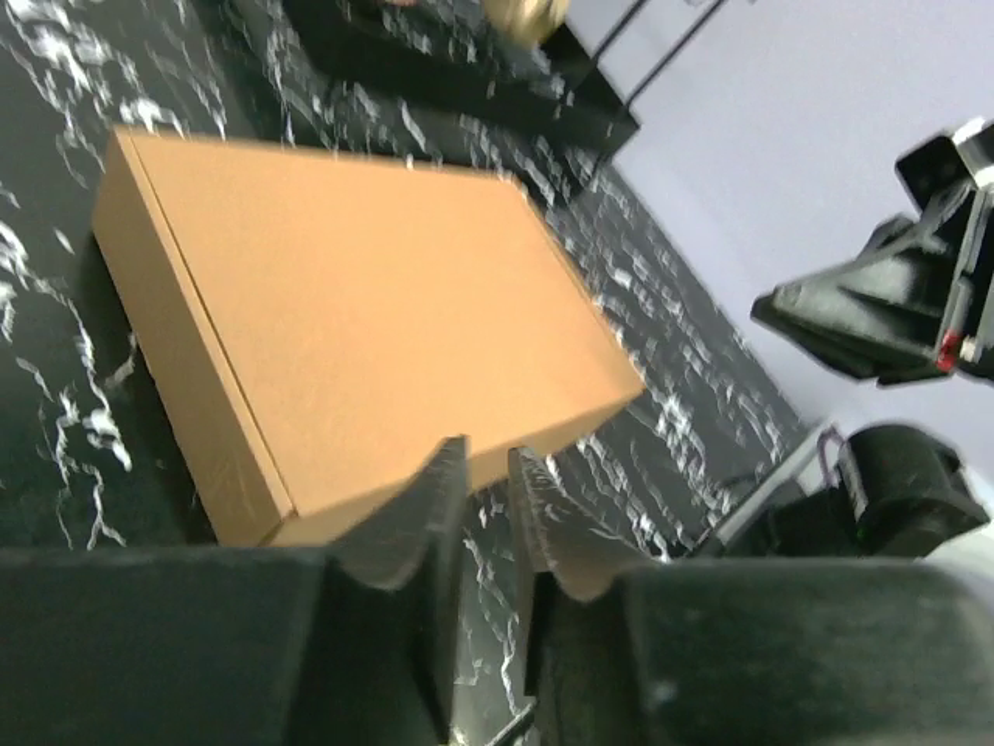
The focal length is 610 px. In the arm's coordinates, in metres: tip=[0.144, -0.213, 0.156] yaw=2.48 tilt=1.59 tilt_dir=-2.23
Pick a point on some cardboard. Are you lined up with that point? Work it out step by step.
Cardboard: at (339, 311)
Where the gripper would land if lowered straight down: (279, 629)
Error right in the image ~ -0.024 m, after correcting for the viewing angle (in raw pixels, the point is right of the landing spot)
Error up in the image ~ 0.116 m
Image right, in the arm's axes = (cos(yaw), sin(yaw)) = (cos(2.48), sin(2.48)) = (-0.789, 0.614)
Image up, in the arm's axes = (-sin(yaw), cos(yaw)) = (-0.614, -0.789)
Move = error right * image right + error up * image up = -0.024 * (-0.789, 0.614) + 0.116 * (-0.614, -0.789) = (-0.052, -0.106) m
New position = tip + move = (0.144, -0.213) + (-0.052, -0.106) = (0.092, -0.319) m
Length of the move = sqrt((-0.052)**2 + (-0.106)**2) = 0.118 m
Lined up (within 0.02 m)? 0.118 >= 0.02, so no
